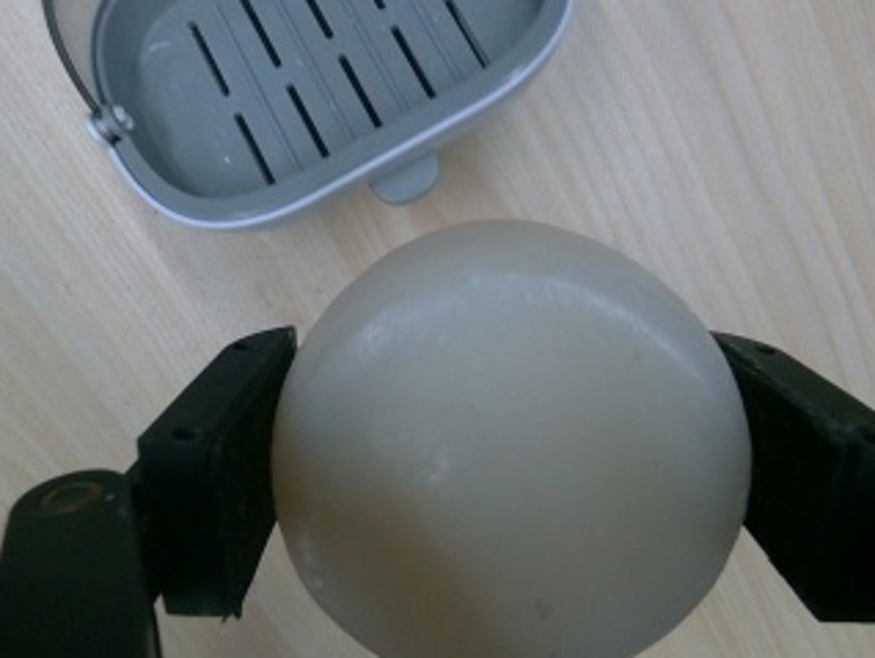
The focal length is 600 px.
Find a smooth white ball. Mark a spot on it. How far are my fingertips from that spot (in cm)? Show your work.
Where the fingertips would meet: at (489, 364), depth ≈ 11.2 cm
Smooth white ball: at (513, 447), depth ≈ 7.4 cm
Ahead = object depth - fingertip depth = 7.4 - 11.2 = -3.8 cm
Right of the fingertips ≈ 0.0 cm
Down from the fingertips ≈ 0.8 cm
Straight-line distance = √(ahead² + right² + down²) = √((-3.8)² + 0.0² + 0.8²) = 3.9 cm
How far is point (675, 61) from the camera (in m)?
0.208
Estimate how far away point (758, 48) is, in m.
0.209
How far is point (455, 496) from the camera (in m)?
0.075
